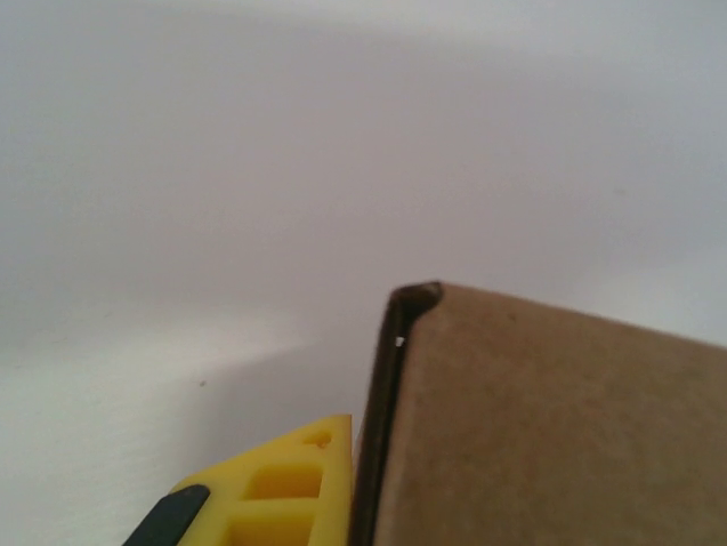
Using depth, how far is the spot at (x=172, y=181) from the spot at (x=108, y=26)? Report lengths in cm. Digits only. 6.3
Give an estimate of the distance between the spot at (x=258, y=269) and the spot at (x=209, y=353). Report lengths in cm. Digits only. 3.7
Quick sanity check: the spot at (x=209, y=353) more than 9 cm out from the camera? Yes.
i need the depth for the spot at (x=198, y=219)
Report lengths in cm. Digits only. 17.2
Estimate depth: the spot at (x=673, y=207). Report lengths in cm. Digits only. 31.1
